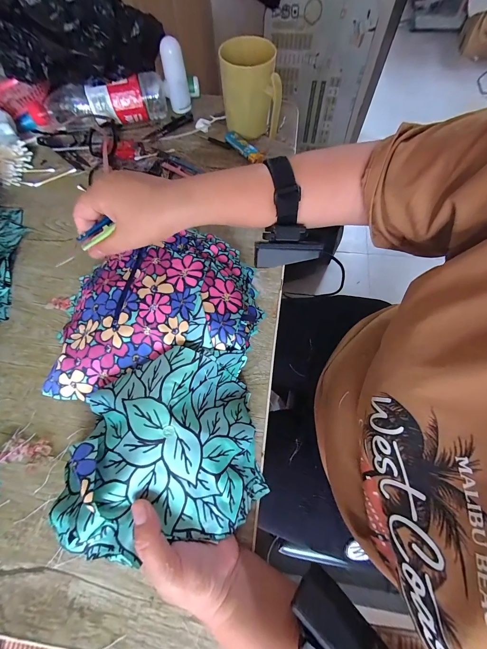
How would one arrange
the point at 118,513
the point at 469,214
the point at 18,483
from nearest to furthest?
the point at 469,214
the point at 118,513
the point at 18,483

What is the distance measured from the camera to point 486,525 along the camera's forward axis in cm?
15.0

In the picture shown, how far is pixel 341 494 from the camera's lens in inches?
12.14

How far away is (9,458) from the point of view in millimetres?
294

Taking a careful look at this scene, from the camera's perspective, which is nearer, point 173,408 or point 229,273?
point 173,408

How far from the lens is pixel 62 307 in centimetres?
36.1

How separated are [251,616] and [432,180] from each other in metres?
0.360

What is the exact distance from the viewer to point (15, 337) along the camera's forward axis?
13.63 inches

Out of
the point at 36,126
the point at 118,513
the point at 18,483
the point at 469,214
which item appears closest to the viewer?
the point at 469,214

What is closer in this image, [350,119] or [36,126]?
[36,126]

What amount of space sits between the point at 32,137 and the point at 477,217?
63.0cm

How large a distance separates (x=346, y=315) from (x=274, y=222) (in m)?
0.317

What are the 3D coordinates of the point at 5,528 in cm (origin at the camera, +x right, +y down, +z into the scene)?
(-23.8, 20.4, 27.2)

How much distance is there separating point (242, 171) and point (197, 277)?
0.362 feet

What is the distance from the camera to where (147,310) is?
0.877 feet

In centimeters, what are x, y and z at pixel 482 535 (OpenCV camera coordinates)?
(13.3, 11.7, 15.0)

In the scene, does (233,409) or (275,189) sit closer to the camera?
(275,189)

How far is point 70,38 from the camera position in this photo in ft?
1.209

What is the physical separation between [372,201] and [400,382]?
6.40 inches

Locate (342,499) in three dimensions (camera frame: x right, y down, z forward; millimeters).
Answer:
(112, 198, 307)

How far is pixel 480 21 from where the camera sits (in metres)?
1.683

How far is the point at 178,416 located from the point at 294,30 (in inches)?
55.75

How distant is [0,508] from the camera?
0.277 meters
